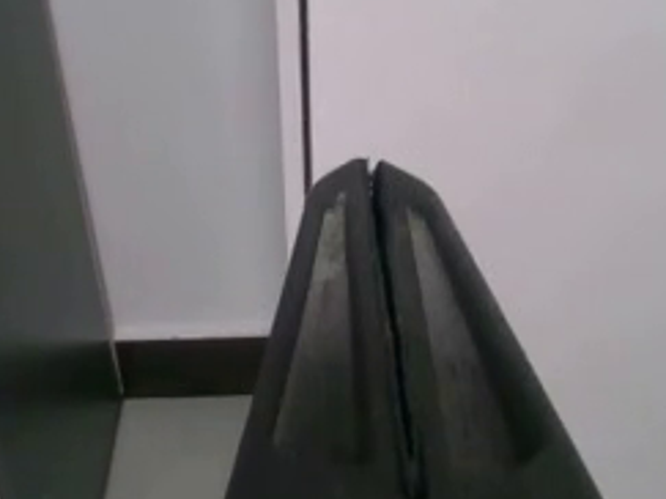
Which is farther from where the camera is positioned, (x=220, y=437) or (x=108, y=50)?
(x=220, y=437)

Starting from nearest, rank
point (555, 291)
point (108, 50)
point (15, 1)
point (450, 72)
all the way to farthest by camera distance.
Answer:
point (450, 72) → point (555, 291) → point (15, 1) → point (108, 50)

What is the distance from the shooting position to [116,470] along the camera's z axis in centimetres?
74.4

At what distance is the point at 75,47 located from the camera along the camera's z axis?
613 mm

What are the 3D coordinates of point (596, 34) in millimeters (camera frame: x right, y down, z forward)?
(100, -83, 353)

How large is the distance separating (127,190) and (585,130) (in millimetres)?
404

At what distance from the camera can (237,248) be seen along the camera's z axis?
0.720 meters

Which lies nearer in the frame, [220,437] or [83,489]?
[83,489]

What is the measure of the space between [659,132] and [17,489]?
0.388 m

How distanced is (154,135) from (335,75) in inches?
12.99

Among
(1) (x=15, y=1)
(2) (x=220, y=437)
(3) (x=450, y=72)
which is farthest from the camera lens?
(2) (x=220, y=437)

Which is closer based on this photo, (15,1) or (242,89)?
(15,1)

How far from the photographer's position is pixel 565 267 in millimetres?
422

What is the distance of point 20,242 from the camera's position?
1.721ft

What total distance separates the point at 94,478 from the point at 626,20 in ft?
1.721

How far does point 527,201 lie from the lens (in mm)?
398

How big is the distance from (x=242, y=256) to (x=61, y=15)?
23.2cm

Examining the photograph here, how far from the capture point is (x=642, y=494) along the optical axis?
1.724ft

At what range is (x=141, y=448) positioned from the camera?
761 mm

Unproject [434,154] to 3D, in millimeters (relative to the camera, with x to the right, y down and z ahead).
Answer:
(41, -39, 382)

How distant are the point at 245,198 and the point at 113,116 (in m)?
0.116

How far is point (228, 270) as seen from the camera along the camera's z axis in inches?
28.86

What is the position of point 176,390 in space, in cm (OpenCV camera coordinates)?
(-14.1, 12.5, 79.6)
